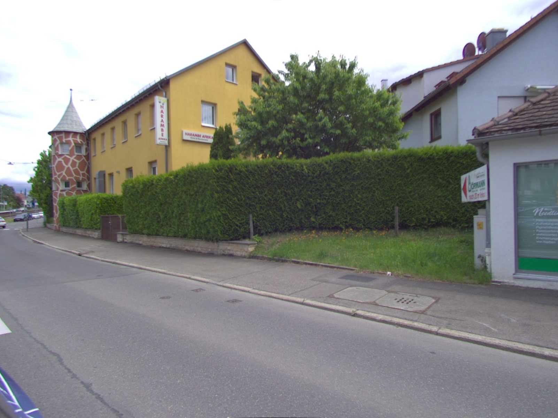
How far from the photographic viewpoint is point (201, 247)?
12022mm

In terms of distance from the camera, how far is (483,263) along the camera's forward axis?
6.93 meters

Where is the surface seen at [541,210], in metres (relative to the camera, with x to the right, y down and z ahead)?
(4.38, 0.02, 5.80)

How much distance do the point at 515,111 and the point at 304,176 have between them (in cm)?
573

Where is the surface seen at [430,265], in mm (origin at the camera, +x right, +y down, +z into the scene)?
(3224, 1175, 7385)

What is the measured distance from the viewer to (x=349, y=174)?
417 inches

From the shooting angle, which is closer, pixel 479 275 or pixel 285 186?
pixel 479 275

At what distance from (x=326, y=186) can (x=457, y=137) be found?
7803 millimetres

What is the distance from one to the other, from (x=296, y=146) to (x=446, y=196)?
193 inches

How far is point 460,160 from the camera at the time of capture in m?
10.3

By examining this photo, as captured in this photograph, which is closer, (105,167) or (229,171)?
(229,171)

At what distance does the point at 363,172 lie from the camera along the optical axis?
10.6m

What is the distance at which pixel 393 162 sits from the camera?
1047 centimetres

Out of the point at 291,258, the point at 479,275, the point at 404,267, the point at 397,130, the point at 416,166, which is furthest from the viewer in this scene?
the point at 397,130

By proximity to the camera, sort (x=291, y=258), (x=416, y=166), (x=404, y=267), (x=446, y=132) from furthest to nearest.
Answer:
(x=446, y=132) > (x=416, y=166) > (x=291, y=258) > (x=404, y=267)

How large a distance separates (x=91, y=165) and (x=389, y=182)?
27.9 metres

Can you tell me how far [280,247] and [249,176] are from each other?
2.39 m

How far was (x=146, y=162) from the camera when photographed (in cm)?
2121

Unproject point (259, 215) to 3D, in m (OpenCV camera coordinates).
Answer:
(-0.61, 0.20, 10.88)

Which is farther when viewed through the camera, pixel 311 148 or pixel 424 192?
pixel 311 148

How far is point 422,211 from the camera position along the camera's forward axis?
34.6ft

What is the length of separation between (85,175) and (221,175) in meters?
24.3

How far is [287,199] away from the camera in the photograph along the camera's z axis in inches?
424
